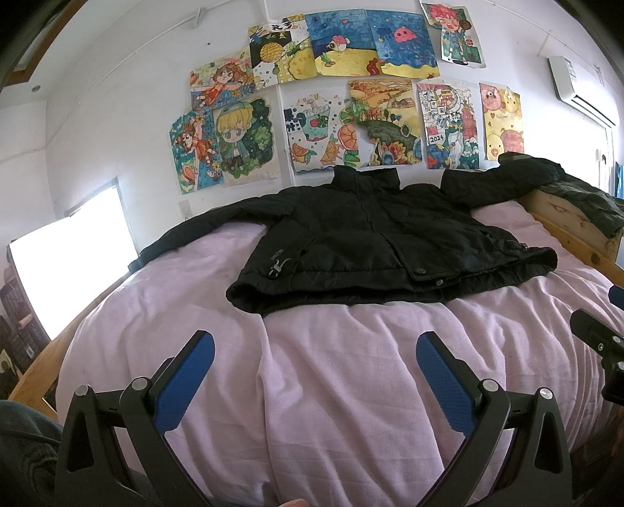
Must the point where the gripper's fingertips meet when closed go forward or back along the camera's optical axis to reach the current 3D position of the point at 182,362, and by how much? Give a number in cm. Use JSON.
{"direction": "back", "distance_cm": 5.0}

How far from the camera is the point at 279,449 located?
0.13 m

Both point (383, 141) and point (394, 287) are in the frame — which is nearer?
point (394, 287)

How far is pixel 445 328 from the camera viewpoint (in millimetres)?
195

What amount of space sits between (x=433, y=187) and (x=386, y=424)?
2.389 feet

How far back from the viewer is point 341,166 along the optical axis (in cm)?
76.7

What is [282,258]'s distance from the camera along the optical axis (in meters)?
0.31

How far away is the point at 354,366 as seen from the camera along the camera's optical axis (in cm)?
17.8

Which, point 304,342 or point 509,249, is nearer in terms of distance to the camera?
point 304,342

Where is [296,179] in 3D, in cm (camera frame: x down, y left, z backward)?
(-33.5, 6.4, -90.9)

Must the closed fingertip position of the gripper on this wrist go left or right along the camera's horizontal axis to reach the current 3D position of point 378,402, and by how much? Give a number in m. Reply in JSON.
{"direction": "right", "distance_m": 0.049}

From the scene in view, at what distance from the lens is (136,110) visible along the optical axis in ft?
2.58

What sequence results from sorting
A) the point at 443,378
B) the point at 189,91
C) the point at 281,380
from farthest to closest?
the point at 189,91
the point at 281,380
the point at 443,378

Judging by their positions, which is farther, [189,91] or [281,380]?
[189,91]

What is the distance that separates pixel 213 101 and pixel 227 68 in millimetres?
164

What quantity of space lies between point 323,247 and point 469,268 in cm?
18.8

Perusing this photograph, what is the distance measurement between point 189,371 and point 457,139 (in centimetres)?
107.9

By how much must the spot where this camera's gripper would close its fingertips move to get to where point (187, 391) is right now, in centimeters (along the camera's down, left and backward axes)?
(1.8, 5.1, 5.3)

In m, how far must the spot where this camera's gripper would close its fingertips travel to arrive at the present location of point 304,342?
0.08

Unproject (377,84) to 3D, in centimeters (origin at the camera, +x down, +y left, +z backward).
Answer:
(-68.6, -24.9, -69.9)

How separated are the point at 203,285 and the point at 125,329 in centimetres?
13.6

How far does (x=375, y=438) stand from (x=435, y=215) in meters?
0.54

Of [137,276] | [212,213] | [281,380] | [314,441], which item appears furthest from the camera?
[212,213]

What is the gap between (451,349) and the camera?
17.5 cm

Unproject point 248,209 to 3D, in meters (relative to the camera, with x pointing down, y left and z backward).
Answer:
(-0.130, 0.156, -0.549)

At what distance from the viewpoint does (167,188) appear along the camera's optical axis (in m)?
0.98

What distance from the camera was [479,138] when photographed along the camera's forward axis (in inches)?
28.32
